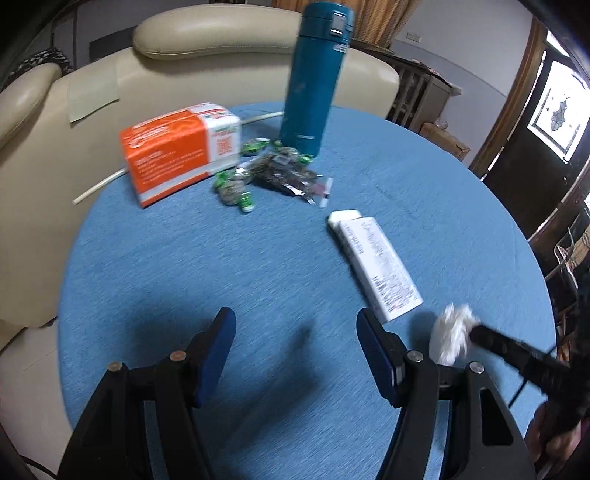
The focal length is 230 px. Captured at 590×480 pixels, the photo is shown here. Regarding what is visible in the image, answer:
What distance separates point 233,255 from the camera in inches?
7.67

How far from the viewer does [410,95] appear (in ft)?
4.493

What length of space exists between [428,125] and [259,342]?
7.416 ft

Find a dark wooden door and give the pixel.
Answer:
(535,148)

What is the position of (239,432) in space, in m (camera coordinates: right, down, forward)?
(-0.037, 0.120, 0.115)

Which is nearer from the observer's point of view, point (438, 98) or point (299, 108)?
point (299, 108)

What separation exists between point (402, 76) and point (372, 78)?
1352 mm

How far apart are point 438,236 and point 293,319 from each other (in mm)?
229

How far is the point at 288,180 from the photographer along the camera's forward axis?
24.6 centimetres

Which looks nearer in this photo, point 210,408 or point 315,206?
point 210,408

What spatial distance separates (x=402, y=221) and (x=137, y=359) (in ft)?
1.028

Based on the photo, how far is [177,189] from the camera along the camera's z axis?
0.742ft

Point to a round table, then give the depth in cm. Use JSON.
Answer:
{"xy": [148, 257], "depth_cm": 17.8}

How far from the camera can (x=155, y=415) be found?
106 millimetres

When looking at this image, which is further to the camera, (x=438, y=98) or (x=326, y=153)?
(x=438, y=98)

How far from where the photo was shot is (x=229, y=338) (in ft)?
0.342

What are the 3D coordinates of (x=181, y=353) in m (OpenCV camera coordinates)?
(-0.044, 0.039, 0.075)

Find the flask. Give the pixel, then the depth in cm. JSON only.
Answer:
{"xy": [312, 77], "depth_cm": 20.8}

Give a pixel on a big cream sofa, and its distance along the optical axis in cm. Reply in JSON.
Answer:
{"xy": [206, 69], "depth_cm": 31.1}

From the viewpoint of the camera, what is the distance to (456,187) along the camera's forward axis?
0.374m

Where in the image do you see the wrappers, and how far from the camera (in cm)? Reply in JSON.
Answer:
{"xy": [272, 175], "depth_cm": 24.4}

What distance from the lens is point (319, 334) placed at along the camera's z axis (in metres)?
0.167
